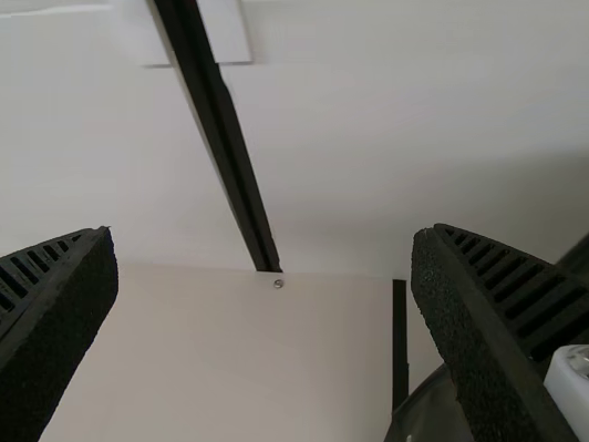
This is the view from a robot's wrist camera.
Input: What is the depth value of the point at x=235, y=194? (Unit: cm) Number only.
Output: 49.9
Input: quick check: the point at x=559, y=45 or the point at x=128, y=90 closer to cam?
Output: point at x=559, y=45
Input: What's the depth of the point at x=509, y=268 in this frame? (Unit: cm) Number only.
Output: 9.0
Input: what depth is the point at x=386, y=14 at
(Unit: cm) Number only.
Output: 30.0
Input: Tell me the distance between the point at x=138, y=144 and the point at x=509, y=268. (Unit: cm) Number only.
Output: 42.8
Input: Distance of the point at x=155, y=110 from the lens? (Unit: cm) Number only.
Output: 40.9
